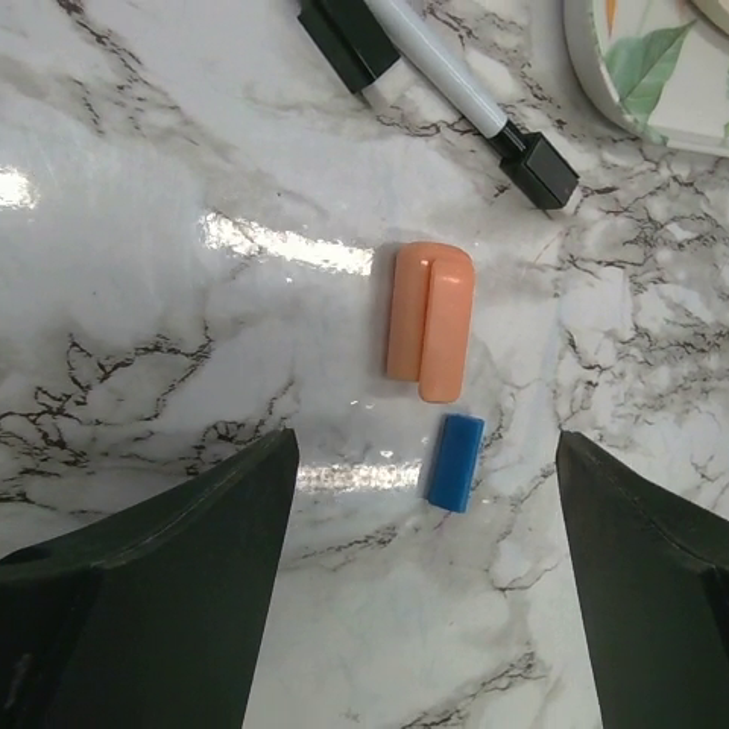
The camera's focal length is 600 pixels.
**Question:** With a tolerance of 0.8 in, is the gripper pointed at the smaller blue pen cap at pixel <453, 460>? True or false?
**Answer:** false

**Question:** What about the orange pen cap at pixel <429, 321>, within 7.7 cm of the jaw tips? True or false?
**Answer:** true

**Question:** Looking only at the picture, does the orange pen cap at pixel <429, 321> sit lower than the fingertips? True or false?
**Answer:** False.

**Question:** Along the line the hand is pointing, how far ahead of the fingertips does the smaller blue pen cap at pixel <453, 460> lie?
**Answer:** That'd be 1.8 cm.

